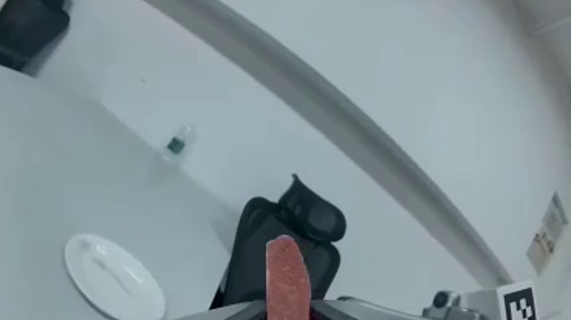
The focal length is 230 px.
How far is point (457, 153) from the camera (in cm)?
97.1
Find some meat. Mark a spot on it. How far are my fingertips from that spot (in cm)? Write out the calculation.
Where the fingertips would meet: pixel (296, 297), depth ≈ 11.0 cm
Meat: pixel (285, 306), depth ≈ 10.1 cm
Ahead = object depth − fingertip depth = 10.1 − 11.0 = -0.9 cm
Right of the fingertips ≈ -0.6 cm
Down from the fingertips ≈ 0.1 cm
Distance = √(ahead² + right² + down²) = √((-0.9)² + (-0.6)² + 0.1²) = 1.1 cm
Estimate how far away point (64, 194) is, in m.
0.334
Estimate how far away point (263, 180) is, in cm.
106.3
